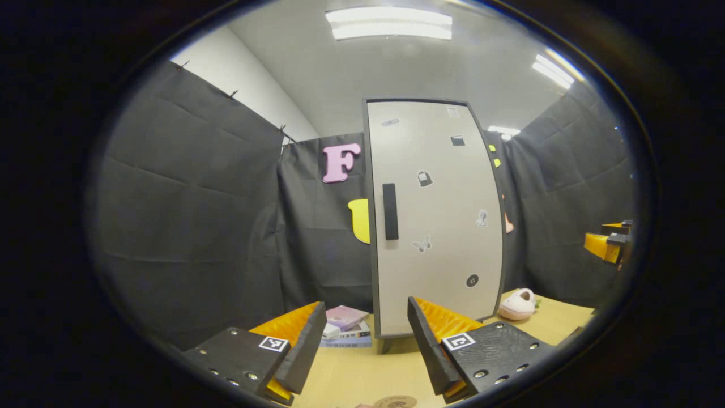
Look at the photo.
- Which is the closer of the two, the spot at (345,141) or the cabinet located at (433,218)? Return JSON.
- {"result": "cabinet located at (433,218)"}
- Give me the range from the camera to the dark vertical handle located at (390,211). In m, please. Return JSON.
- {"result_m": 0.443}
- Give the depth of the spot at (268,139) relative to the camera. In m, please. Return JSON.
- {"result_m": 1.185}
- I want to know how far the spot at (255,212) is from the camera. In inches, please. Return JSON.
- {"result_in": 38.2}
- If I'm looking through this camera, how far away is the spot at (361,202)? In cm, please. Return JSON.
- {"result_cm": 117.3}
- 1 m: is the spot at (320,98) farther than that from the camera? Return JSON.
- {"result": true}
